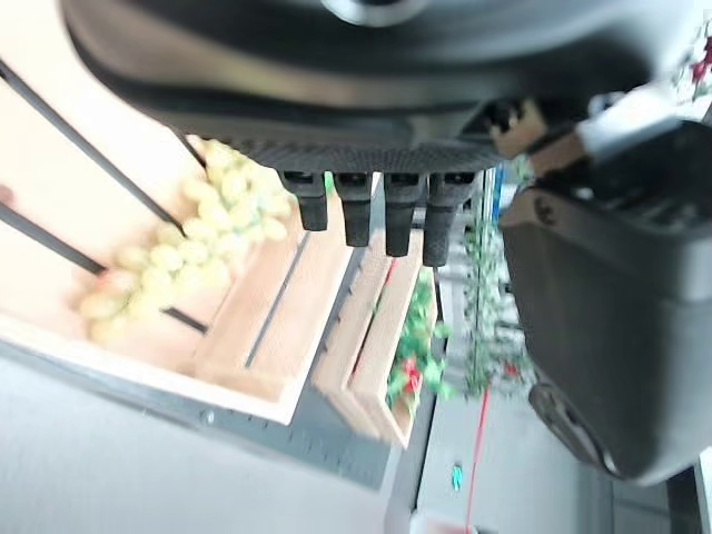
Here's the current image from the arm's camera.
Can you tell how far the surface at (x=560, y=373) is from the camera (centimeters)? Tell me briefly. From the viewpoint of this photo, the surface at (x=560, y=373) is 8.4 centimeters away.
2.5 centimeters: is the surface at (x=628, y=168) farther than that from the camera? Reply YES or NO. YES
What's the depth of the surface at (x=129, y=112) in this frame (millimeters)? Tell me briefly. The estimated depth of the surface at (x=129, y=112) from the camera is 290 millimeters.
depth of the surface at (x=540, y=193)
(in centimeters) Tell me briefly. Relative to the camera, the surface at (x=540, y=193) sits at a depth of 6.3 centimeters.
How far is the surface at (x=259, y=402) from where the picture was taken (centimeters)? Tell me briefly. The range from the camera to the surface at (x=259, y=402) is 29.7 centimeters.
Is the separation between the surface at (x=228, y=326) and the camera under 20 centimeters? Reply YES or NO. NO
